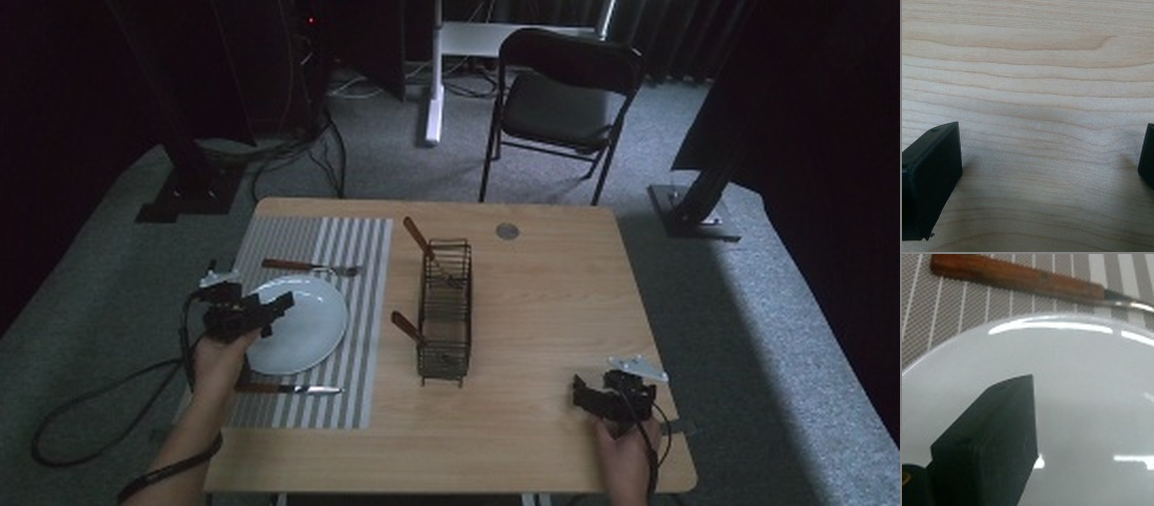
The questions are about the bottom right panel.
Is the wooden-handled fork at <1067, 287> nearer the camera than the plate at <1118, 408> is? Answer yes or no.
No

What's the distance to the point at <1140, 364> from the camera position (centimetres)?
About 20.0 cm

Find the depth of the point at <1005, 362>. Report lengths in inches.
About 7.5 in

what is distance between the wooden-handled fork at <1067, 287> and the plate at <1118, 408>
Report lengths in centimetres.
About 8.2 cm

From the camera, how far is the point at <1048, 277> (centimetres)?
About 22.6 cm

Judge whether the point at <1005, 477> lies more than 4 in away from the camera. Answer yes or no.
No

